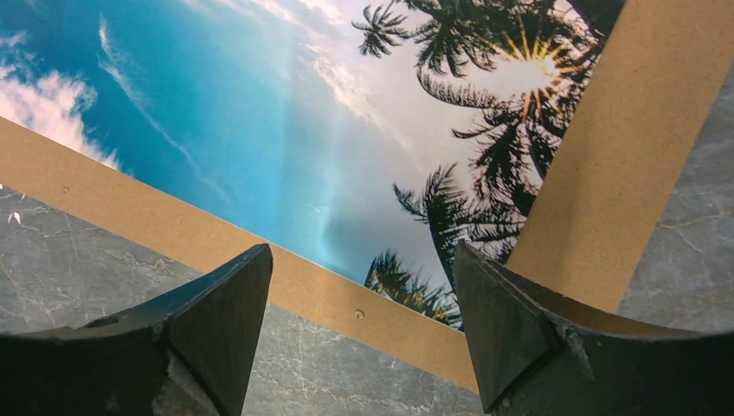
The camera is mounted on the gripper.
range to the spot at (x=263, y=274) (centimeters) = 13.8
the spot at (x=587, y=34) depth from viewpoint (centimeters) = 14.4
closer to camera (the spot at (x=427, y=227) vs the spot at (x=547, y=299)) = spot at (x=547, y=299)
